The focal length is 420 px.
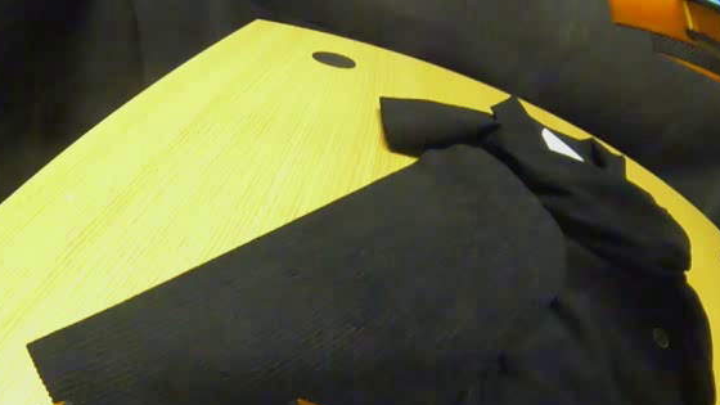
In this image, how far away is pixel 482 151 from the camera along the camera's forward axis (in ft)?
1.154

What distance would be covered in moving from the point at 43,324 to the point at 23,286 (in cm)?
3.2

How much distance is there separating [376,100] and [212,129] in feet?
0.605

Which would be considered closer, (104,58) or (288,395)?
(288,395)

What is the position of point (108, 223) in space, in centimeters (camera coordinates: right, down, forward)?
(-14.3, 1.2, 20.1)

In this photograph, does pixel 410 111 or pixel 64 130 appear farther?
pixel 64 130

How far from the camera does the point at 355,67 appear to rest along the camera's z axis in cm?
48.0

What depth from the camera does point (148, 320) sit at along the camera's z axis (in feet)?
0.518

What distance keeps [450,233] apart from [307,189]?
103 mm

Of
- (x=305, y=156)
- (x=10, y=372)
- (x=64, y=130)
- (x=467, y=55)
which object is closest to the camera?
(x=10, y=372)

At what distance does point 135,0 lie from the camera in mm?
610

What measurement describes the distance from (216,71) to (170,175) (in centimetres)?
19.3

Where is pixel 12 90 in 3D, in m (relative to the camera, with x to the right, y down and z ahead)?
(-0.450, -0.199, 0.389)

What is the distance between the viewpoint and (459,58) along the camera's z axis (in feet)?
2.282

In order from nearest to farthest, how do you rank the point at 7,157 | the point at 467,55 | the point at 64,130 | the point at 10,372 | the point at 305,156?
1. the point at 10,372
2. the point at 305,156
3. the point at 7,157
4. the point at 64,130
5. the point at 467,55

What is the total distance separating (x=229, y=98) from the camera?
351mm

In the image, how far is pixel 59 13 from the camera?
42.9 centimetres

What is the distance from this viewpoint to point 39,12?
38.4 centimetres

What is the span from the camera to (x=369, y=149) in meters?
0.342

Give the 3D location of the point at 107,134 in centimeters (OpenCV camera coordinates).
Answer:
(-19.0, -6.6, 26.8)

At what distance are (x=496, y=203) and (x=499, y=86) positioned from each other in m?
0.512

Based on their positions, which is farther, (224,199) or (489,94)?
(489,94)
